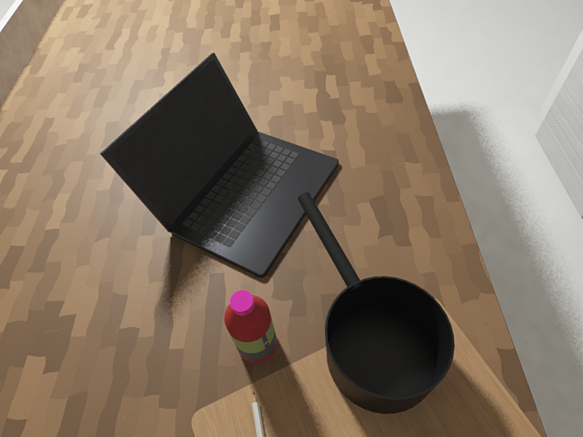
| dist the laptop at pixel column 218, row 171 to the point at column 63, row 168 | 0.361 m |
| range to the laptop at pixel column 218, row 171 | 0.856 m |
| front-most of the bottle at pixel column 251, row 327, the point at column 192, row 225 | the bottle at pixel column 251, row 327 |
